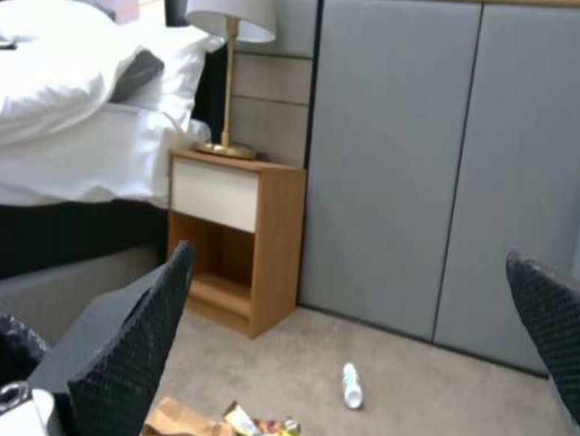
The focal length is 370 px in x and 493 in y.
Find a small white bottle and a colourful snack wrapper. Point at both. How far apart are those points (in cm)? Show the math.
Small white bottle: at (350, 385), depth ~ 96.3 cm
Colourful snack wrapper: at (264, 431), depth ~ 78.8 cm
Gap across the image ~ 20.0 cm
Depth gap = 96.3 - 78.8 = 17.5 cm
Distance = sqrt(gap across the image**2 + depth gap**2) = sqrt(20.0**2 + 17.5**2) = 26.6 cm
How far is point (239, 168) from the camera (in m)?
1.133
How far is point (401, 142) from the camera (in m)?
1.308
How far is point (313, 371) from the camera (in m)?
1.081
